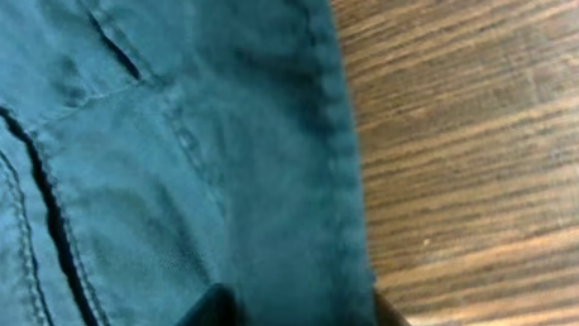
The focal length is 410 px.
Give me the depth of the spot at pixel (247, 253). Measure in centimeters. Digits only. 10.1
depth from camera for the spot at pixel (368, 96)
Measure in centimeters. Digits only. 8.3
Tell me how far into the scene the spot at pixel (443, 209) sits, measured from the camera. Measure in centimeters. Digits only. 8.5
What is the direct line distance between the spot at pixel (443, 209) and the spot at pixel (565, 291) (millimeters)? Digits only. 30
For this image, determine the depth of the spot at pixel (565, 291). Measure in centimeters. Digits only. 8.2
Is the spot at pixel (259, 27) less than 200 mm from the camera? yes
